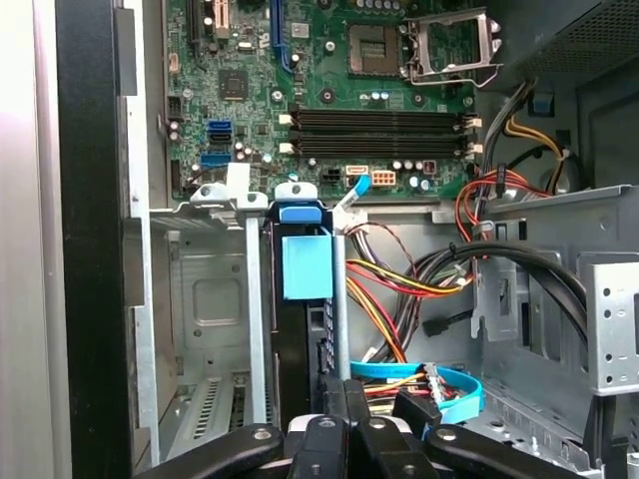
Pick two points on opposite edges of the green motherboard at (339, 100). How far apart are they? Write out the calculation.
True span ≈ 23.8 cm
Opposite edges: (168, 100), (473, 100)
Span in the image = 473 − 168 = 305 px
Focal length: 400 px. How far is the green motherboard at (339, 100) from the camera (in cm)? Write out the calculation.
Depth = focal length × true span / span in the image = 400 × 23.8 / 305 = 31.2 cm
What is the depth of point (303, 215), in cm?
15.5
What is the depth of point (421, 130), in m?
0.310
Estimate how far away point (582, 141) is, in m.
0.346
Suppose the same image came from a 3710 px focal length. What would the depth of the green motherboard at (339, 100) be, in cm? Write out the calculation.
Depth = focal length × true span / span in the image = 3710 × 23.8 / 305 = 289.5 cm
